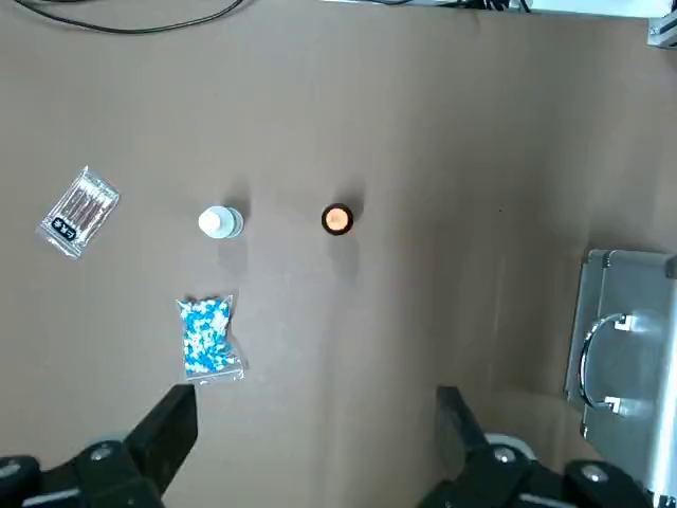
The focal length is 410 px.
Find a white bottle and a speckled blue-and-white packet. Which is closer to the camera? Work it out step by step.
White bottle: at (219, 222), depth ~ 55.0 cm
Speckled blue-and-white packet: at (209, 355), depth ~ 65.0 cm
Compare the depths: 55.0 < 65.0
Closer: white bottle
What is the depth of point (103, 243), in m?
0.645
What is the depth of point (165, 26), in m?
0.620
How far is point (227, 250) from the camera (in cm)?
64.5
